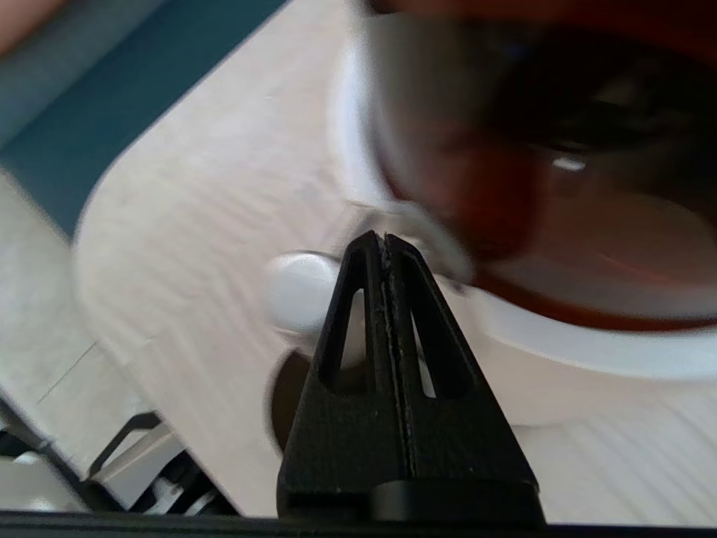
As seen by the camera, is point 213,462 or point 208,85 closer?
point 213,462

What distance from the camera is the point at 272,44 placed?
1.735 ft

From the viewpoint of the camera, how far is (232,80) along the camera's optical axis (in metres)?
0.52

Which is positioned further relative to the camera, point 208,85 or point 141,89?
point 141,89

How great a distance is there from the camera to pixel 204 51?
1.01 meters

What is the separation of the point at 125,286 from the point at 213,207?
0.11 m

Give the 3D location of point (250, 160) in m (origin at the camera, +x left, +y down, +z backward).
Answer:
(0.108, -0.108, -0.472)

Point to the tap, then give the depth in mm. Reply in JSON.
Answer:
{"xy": [296, 292], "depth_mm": 130}

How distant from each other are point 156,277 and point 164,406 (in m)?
0.12

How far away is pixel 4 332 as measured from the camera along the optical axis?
134.9 centimetres

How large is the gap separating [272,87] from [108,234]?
8.90 inches

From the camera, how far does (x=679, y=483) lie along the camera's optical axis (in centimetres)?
31.6

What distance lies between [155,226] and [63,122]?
743 millimetres

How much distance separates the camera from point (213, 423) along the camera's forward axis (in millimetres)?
384

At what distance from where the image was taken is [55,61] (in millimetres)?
963

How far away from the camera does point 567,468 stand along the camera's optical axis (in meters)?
0.34

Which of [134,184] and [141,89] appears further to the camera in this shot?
[141,89]

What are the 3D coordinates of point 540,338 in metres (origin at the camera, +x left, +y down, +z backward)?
(-0.052, 0.020, -0.140)
